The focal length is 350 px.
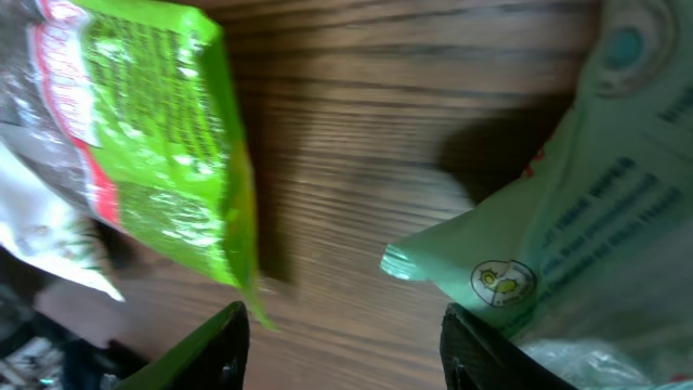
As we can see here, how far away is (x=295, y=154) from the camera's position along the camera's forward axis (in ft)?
0.448

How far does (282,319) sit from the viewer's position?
206 mm

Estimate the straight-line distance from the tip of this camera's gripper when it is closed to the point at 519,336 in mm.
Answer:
43

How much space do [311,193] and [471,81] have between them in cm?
7.5

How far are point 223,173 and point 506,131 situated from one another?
84mm

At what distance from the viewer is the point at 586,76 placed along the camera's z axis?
79 millimetres

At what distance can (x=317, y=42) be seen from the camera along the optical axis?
0.109 metres

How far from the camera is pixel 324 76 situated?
0.372ft

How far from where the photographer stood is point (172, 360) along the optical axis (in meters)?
0.063

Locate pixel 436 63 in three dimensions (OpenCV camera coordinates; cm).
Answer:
(2.6, -3.5, 9.5)

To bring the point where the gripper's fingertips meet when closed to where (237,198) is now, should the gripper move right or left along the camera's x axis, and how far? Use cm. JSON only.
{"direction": "left", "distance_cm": 3.6}

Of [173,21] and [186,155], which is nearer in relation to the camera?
[173,21]

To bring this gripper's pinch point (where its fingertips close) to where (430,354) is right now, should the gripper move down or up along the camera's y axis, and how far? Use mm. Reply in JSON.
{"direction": "down", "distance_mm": 38}

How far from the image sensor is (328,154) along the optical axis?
0.422ft

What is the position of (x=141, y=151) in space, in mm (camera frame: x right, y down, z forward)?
(-68, -14, 118)

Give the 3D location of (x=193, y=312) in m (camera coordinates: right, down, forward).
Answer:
(-0.114, 0.091, 0.266)

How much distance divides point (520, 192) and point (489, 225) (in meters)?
0.011

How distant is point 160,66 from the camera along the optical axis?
94 mm

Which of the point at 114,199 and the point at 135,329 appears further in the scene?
the point at 135,329

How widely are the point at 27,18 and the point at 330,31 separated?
10.0 cm

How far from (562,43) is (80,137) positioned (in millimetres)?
155

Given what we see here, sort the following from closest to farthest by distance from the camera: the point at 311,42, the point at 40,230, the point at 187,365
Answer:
the point at 187,365 < the point at 311,42 < the point at 40,230

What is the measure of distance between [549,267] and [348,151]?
0.235 ft

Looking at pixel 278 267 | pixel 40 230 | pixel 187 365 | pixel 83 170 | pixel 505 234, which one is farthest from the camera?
pixel 40 230

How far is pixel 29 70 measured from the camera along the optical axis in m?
0.119

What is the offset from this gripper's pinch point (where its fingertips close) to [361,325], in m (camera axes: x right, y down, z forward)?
(0.009, 0.030, 0.077)

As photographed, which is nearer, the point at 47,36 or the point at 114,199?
the point at 47,36
